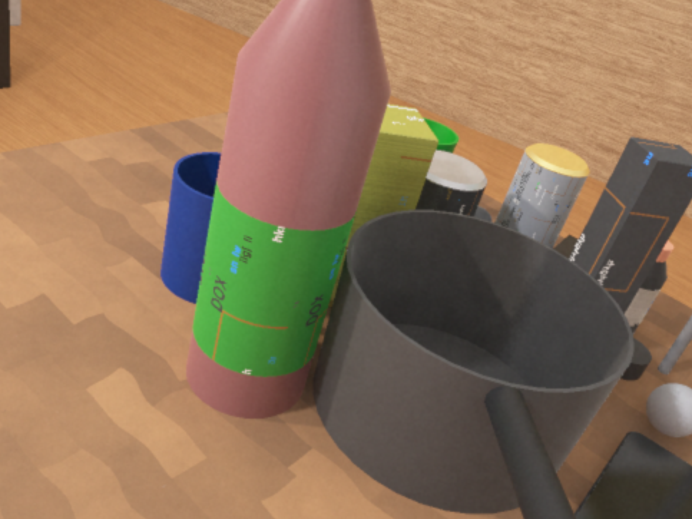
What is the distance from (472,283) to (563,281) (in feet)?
0.250

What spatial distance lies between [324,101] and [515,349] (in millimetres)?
318

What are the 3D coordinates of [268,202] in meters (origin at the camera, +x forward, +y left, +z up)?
(0.395, 0.043, 0.032)

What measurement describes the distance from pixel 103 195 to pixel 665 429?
0.536 metres

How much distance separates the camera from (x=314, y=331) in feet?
1.536

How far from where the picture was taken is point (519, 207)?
0.721m

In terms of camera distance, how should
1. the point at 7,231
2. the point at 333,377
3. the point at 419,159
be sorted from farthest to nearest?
the point at 7,231
the point at 419,159
the point at 333,377

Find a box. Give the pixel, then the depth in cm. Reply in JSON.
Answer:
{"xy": [636, 215], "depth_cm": 55.9}

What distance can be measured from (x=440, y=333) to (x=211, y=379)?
8.91 inches

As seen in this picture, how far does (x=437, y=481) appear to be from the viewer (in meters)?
0.447

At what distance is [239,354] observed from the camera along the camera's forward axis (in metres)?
0.454

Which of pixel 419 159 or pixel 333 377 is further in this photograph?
pixel 419 159

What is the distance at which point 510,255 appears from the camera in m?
0.572

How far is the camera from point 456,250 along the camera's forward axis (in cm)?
58.0

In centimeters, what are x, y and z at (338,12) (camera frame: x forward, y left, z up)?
(36.0, 0.4, 12.5)

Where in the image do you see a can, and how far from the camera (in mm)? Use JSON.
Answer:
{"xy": [543, 192], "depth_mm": 701}

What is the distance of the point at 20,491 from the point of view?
0.394m

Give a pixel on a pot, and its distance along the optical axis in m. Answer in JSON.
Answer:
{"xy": [444, 407], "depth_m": 0.416}

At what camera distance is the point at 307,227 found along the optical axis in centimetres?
40.5
